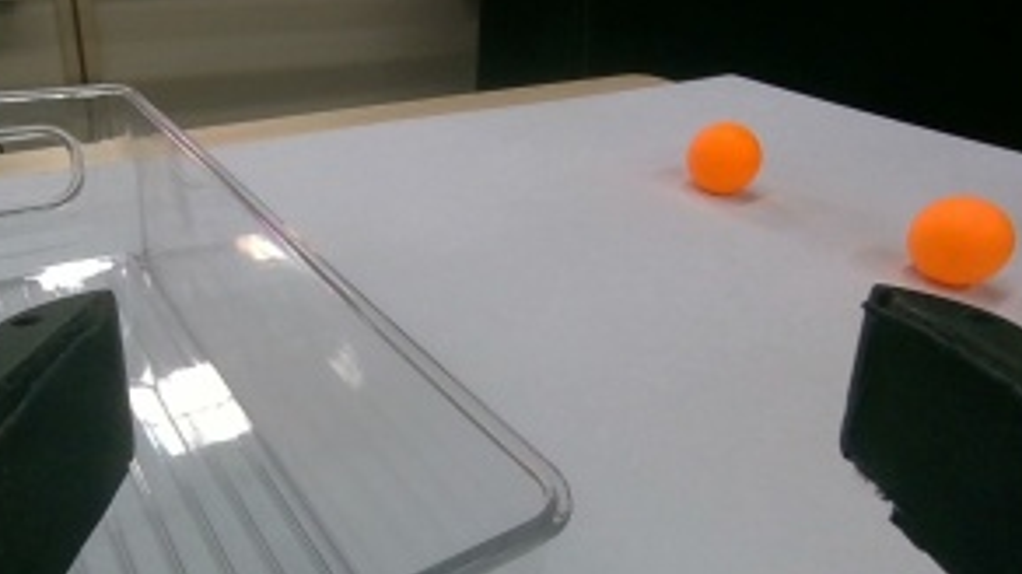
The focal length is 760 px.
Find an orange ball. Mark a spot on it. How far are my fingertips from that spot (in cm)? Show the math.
Where the fingertips would meet: pixel (474, 320), depth ≈ 11.4 cm
Orange ball: pixel (964, 239), depth ≈ 32.8 cm
Forward = object depth - fingertip depth = 32.8 - 11.4 = 21.4 cm
Right of the fingertips ≈ 23.1 cm
Down from the fingertips ≈ -2.1 cm
Distance = √(forward² + right² + down²) = √(21.4² + 23.1² + (-2.1)²) = 31.6 cm
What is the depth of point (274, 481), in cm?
21.2
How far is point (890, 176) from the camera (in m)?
0.482
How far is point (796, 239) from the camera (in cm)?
38.4
